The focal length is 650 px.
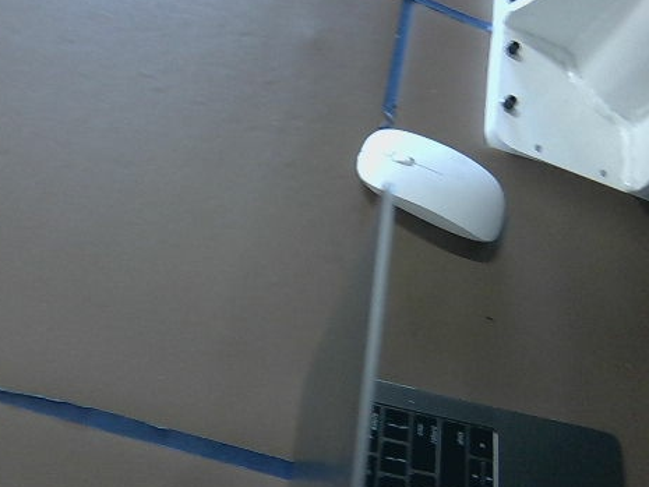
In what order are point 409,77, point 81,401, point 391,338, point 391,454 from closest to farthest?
point 81,401 → point 391,454 → point 391,338 → point 409,77

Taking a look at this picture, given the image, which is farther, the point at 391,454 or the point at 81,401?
the point at 391,454

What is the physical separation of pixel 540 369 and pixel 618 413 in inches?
2.44

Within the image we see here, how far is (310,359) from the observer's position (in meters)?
0.39

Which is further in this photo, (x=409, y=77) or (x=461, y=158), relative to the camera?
(x=409, y=77)

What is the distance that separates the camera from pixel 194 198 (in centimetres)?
41.3

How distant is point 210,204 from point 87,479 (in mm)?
178

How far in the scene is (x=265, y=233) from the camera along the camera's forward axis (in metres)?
0.42

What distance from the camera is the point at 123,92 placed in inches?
16.89

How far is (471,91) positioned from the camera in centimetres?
53.1

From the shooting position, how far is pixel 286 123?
46.1cm

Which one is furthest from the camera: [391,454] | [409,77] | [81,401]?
[409,77]

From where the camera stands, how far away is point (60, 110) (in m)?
0.41

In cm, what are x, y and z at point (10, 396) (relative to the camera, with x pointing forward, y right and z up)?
(33.0, -16.4, -8.0)

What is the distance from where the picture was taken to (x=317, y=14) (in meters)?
0.52

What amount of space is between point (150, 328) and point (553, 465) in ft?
0.85

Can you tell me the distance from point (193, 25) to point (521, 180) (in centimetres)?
27.2

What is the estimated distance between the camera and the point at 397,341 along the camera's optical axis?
415 mm

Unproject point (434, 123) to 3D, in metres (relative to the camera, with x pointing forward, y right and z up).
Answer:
(0.505, 0.084, 0.092)

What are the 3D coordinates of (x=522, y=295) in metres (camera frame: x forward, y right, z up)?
(0.461, 0.138, -0.036)

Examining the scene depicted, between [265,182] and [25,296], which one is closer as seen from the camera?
[25,296]

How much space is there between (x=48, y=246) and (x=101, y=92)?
11.5 centimetres

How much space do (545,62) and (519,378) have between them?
276mm
